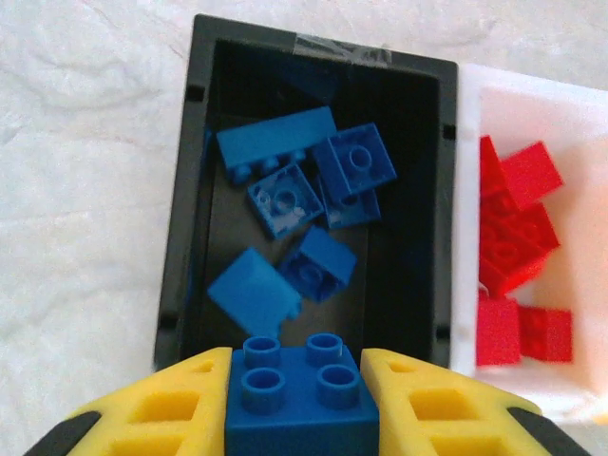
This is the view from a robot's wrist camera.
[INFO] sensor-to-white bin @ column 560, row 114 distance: 19.4 cm
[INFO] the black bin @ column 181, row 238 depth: 14.1 cm
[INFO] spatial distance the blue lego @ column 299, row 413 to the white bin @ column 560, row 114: 21.0 cm
